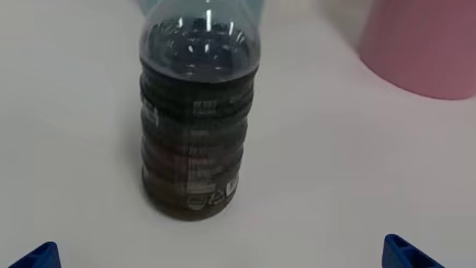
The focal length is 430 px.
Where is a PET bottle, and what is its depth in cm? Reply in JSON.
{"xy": [197, 105], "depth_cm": 23.2}
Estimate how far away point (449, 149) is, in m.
0.391
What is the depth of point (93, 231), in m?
0.281
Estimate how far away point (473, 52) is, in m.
0.418
